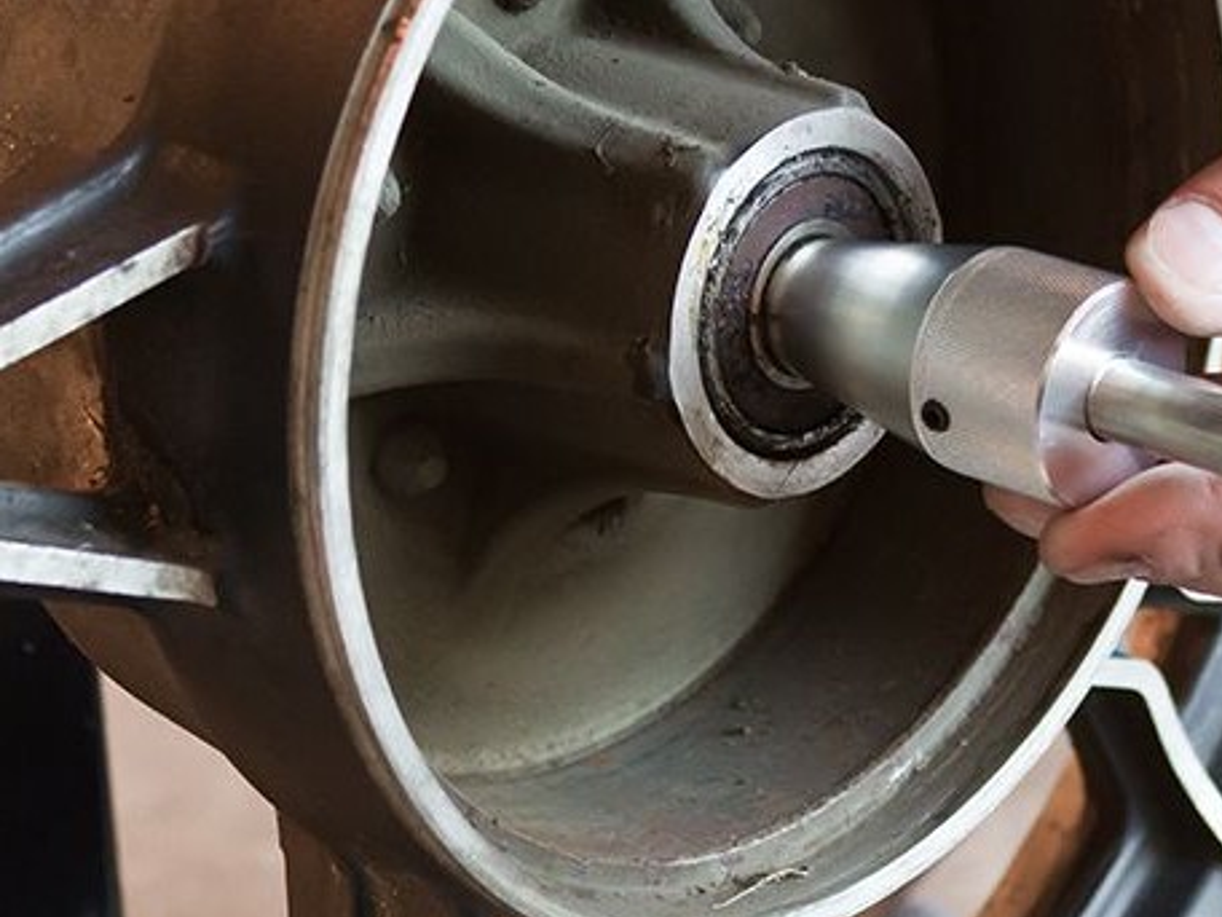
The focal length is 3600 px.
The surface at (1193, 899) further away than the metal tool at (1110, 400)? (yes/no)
Yes.
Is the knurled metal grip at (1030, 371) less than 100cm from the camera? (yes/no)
Yes.
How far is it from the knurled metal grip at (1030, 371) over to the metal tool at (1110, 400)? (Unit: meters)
0.014m.
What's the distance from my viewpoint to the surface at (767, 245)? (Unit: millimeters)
605mm.
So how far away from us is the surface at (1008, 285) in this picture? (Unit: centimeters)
57.0cm.
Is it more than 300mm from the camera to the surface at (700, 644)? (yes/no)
Yes.
